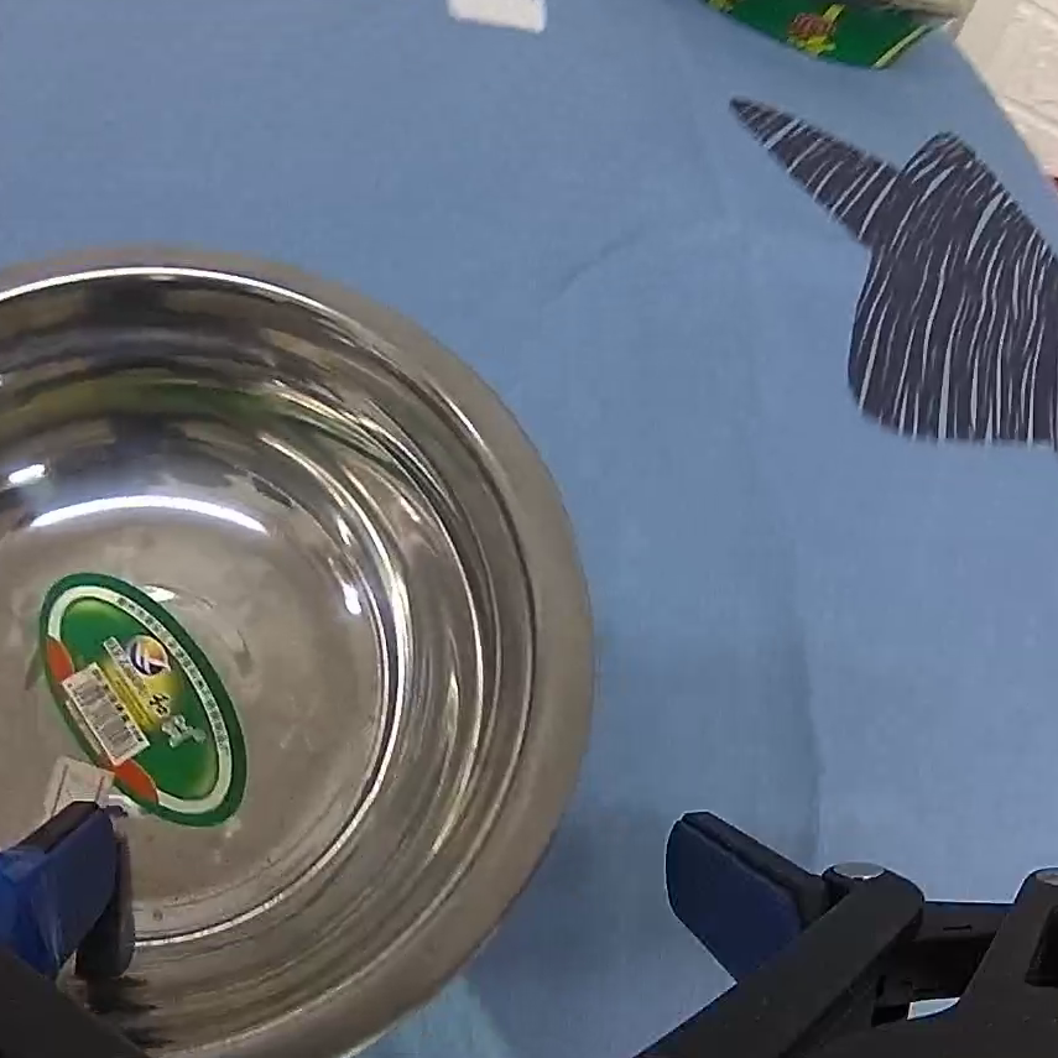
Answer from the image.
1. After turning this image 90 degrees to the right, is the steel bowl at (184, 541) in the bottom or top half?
Top
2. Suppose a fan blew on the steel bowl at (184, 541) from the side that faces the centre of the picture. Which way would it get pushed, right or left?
Left
